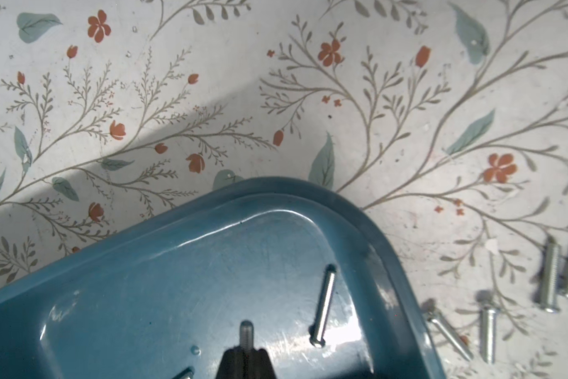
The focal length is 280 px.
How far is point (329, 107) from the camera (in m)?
0.162
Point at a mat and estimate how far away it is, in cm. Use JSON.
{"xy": [164, 46], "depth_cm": 17.6}
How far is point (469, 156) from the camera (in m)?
0.152
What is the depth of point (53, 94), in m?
0.193
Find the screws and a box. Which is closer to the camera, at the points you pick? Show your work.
Screws: at (323, 306), depth ≈ 17.0 cm
Box: at (129, 296), depth ≈ 19.3 cm
Comparison: 17.0 < 19.3
Answer: screws
